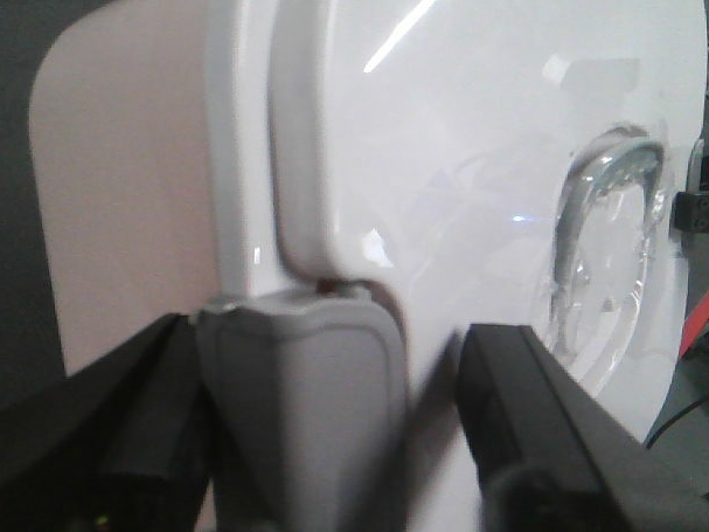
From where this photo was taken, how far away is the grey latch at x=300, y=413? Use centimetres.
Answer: It's roughly 8.4 cm from the lens.
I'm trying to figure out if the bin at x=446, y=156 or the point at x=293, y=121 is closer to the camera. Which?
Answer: Should be the point at x=293, y=121.
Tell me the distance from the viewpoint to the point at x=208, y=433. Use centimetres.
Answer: The point at x=208, y=433 sits about 9.2 cm away.
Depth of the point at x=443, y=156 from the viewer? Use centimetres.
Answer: Approximately 10.8 cm.
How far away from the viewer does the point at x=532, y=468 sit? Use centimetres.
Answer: The point at x=532, y=468 sits about 7.3 cm away.
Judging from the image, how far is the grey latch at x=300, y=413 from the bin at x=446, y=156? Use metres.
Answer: I'd say 0.055 m.
